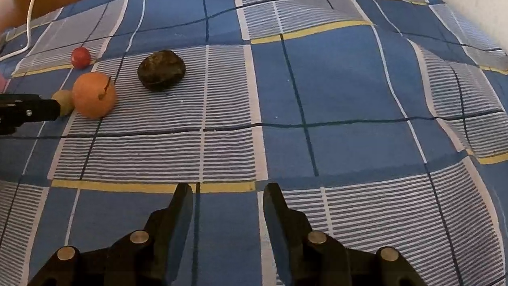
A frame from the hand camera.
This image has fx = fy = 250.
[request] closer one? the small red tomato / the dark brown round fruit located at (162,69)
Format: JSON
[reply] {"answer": "dark brown round fruit"}
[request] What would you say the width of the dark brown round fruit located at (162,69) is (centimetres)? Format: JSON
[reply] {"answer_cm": 4.0}
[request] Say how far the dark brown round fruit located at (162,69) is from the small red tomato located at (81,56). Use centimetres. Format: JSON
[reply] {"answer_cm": 12.2}
